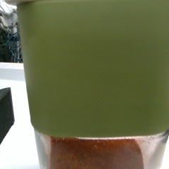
1. What distance separates the green sleeve at (105, 63) from the camera? Roughly is fine.
About 0.04 metres.
2. How far into the scene is the point at (17, 25), counting from the camera? Roughly is fine.
About 2.42 metres.
3. Find the depth of the point at (100, 138). Roughly is fine.
About 0.05 metres.
4. Can you tell me whether the point at (2, 20) or the point at (59, 92) is closer to the camera?
The point at (59, 92).
5. what is distance of the point at (37, 63) to the camera
Roughly is fine.
About 0.05 metres.
6. What's the depth of the point at (69, 131) in this frame? Roughly is fine.
About 0.05 metres.
